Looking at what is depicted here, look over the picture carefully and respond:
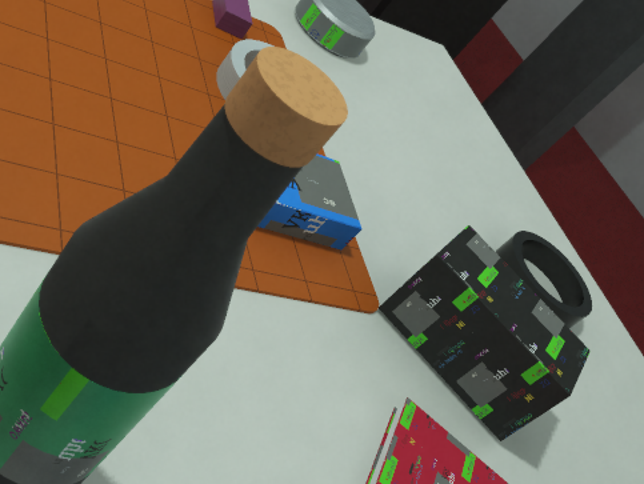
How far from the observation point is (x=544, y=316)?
57.3 centimetres

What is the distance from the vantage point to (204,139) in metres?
0.22

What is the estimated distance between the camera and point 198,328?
25.0cm

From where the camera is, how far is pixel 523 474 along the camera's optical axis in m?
0.56

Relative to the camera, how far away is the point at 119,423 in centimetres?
27.7

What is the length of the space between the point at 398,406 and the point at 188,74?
30.4 cm

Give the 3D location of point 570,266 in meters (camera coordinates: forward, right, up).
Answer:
(0.768, 0.237, -0.023)

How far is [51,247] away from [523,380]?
31.8 centimetres

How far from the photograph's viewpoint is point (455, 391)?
0.57 metres

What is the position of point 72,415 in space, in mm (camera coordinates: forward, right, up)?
(267, -85, -59)

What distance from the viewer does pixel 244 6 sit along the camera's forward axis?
711mm

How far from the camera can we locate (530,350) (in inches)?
20.89

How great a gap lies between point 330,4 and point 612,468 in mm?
502

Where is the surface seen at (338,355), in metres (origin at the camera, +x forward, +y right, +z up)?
(0.520, 0.010, -0.074)

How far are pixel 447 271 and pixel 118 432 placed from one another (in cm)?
30.4

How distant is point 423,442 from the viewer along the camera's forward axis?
1.624 feet
